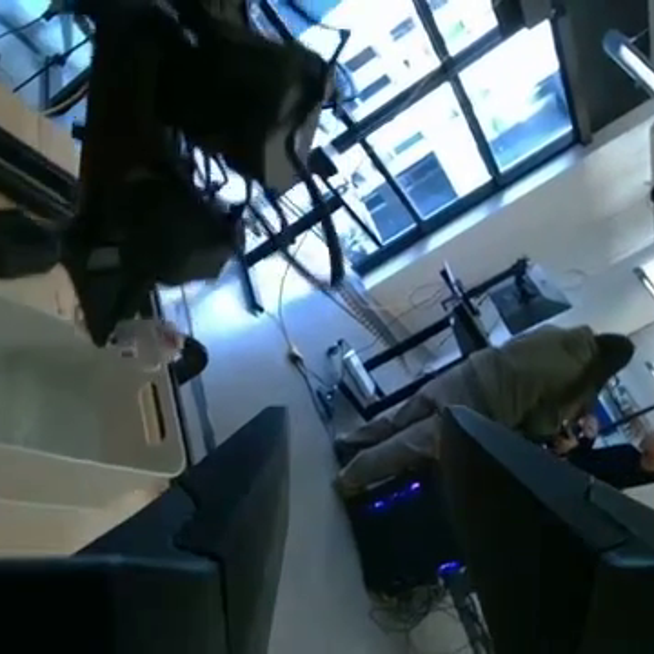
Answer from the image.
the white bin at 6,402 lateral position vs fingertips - Left: 0.243 m.
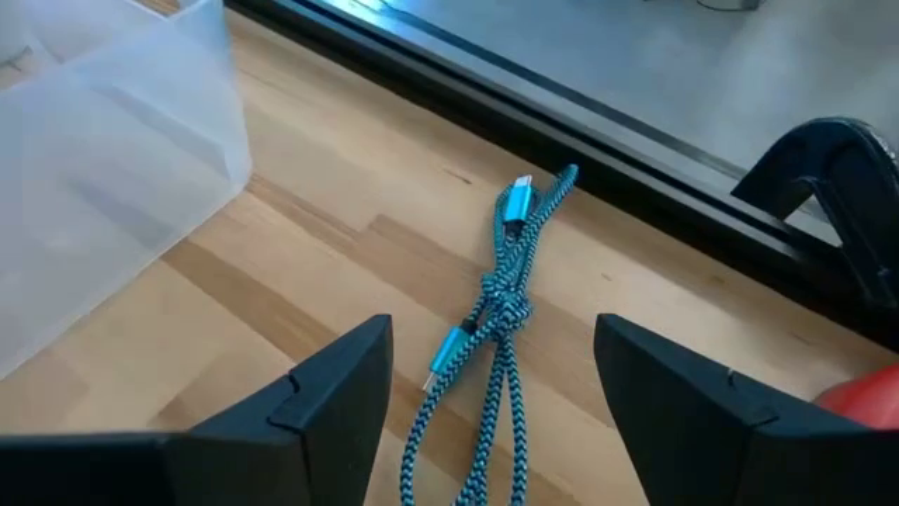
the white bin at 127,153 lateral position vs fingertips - Left: 0.114 m.
